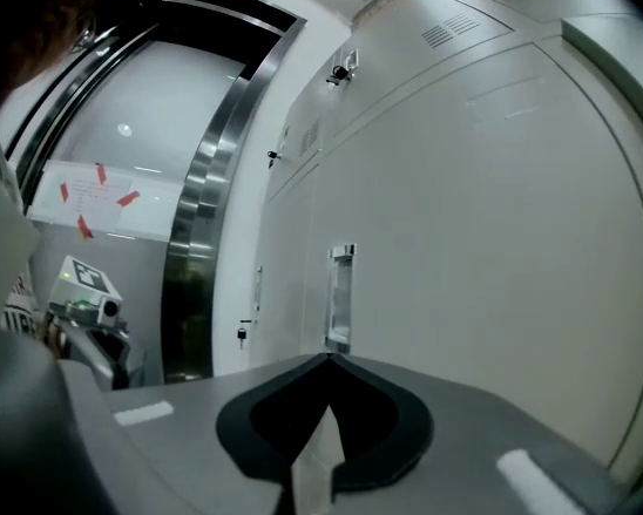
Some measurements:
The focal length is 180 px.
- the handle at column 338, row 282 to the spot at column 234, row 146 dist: 57 cm
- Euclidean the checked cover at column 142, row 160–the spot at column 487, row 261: not found
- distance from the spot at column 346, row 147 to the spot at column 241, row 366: 56 cm
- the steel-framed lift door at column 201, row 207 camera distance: 43 cm
